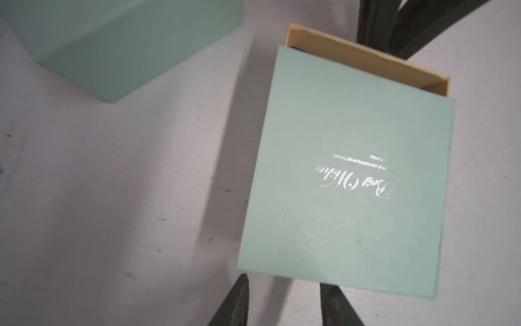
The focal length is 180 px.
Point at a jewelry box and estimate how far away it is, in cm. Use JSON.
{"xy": [346, 226], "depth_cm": 8.5}
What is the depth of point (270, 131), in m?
0.083
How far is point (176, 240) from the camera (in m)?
0.103
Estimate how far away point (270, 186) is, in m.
0.081
